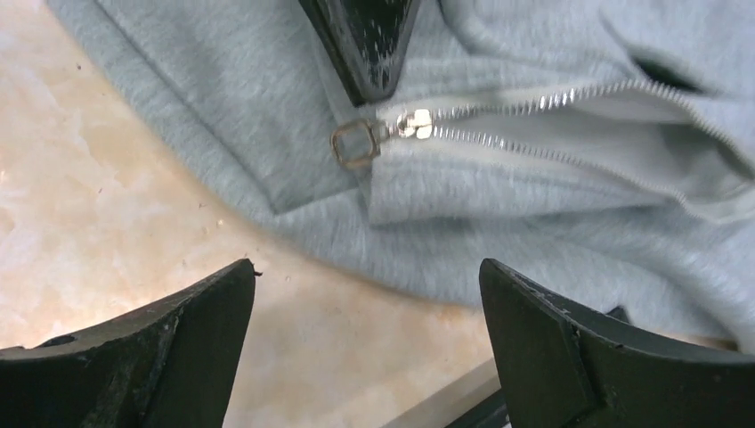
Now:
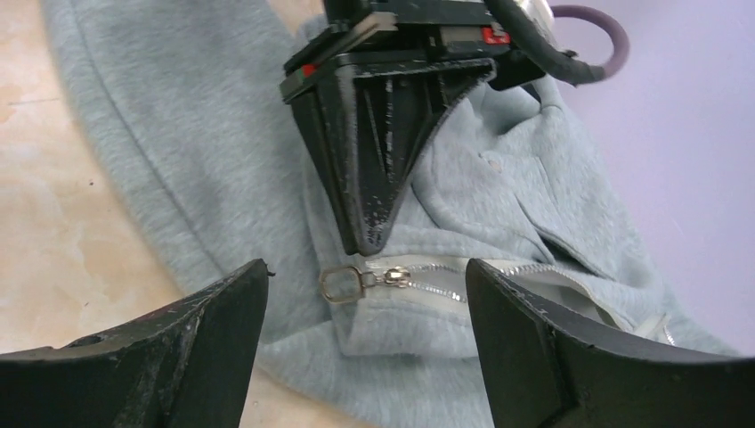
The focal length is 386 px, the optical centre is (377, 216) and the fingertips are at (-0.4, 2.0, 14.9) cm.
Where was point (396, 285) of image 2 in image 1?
[415, 135]
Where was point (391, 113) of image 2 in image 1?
out of view
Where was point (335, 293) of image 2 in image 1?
[348, 156]
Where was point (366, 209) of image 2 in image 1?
[362, 41]
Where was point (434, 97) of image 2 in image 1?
out of view
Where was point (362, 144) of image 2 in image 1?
out of view
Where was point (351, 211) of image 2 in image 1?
[342, 47]
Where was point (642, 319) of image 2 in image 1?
out of view
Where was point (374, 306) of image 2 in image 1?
[391, 163]
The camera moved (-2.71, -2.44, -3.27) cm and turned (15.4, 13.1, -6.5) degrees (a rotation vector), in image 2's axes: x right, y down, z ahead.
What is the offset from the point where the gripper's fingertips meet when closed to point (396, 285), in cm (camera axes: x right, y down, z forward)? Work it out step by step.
In image 1: (415, 135)
Lens distortion: small
Corrected for the turn = (415, 135) rotated by (-15.4, -13.1, 6.5) degrees = (329, 240)
Parallax in x = 329 − 396 = -67 px
Pixels from centre = 329 − 377 = -48 px
Depth = (focal length × move right − pixels from centre × move ahead) / parallax = (386 × (-2.71) − (-48) × (-3.27)) / (-67) = (-1046.06 − 156.96) / (-67) = -1203.02 / (-67) = 18.0 cm
Right of the camera = (x − centre x) × depth / focal length = (396 − 377) × 18.0 / 386 = 0.9 cm
Down from the camera = (y − centre y) × depth / focal length = (285 − 216) × 18.0 / 386 = 3.2 cm
From the fingertips = (right, down, depth) − fingertips = (0.9, 3.2, 18.0) − (-0.4, 2.0, 14.9) = (1.3, 1.2, 3.1) cm
Between the fingers? no
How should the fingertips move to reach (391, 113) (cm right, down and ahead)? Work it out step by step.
In image 1: out of view, so can't triangulate
Estimated depth ≈ 17.5 cm
Right of the camera = (x − centre x) × depth / focal length = (391 − 377) × 17.5 / 386 = 0.6 cm
Down from the camera = (y − centre y) × depth / focal length = (113 − 216) × 17.5 / 386 = -4.7 cm
From the fingertips = (right, down, depth) − fingertips = (0.6, -4.7, 17.5) − (-0.4, 2.0, 14.9) = (1.0, -6.7, 2.6) cm
Between the fingers? no
